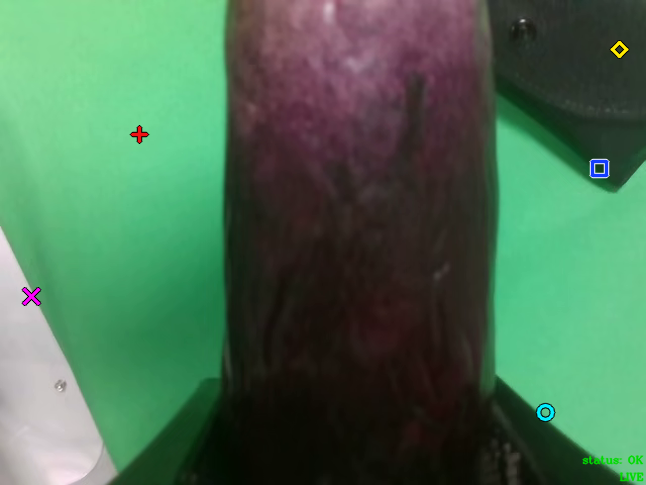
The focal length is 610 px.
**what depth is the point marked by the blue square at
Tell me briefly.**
Roughly 28.2cm from the viewpoint.

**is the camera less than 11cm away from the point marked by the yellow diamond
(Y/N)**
N

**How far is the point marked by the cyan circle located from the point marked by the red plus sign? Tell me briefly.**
roughly 23.8cm

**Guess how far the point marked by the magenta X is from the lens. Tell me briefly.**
Around 31.5cm.

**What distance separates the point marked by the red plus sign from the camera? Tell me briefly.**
Close to 28.8cm.

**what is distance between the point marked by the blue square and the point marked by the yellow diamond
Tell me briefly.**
It comes to 5.5cm.

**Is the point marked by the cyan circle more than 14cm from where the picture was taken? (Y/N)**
Y

